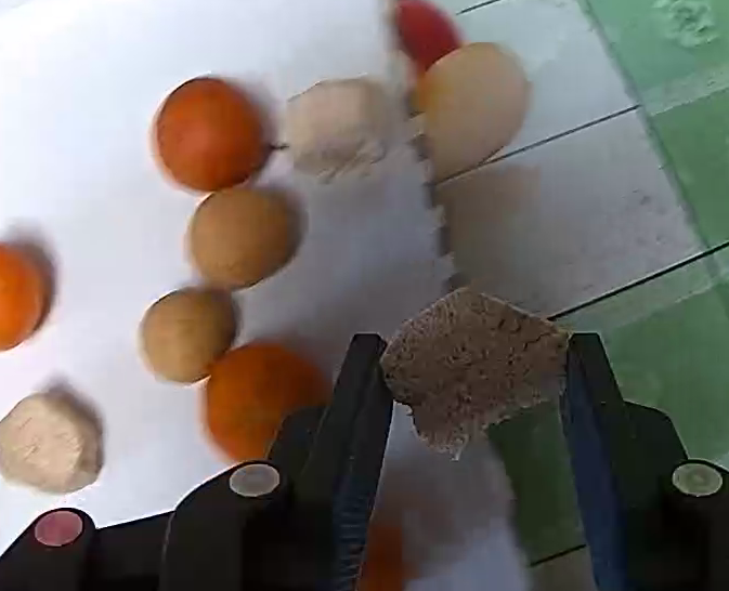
nearer item, the spot at (426, 494) vs the spot at (373, 369) = spot at (373, 369)
more distant of the spot at (439, 382) / the spot at (67, 273) = spot at (67, 273)
the spot at (78, 63) camera distance (cm) = 20.3
lens-to-spot at (160, 274) distance (cm) = 18.7
the spot at (461, 2) range from camera (cm) = 18.7
the spot at (439, 382) / the spot at (67, 273) distance (cm) = 13.2
